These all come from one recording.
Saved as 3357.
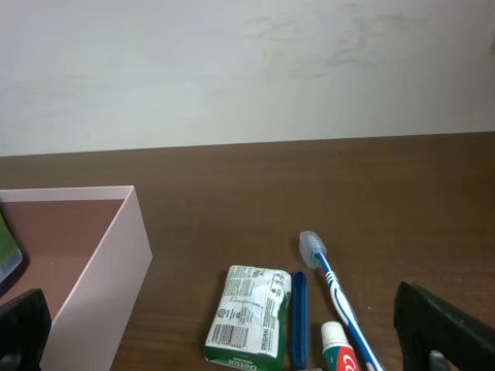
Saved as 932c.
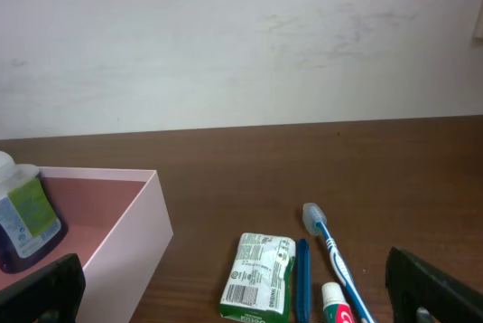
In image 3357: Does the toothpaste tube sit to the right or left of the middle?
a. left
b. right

b. right

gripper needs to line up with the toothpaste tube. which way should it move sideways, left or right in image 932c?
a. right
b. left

a. right

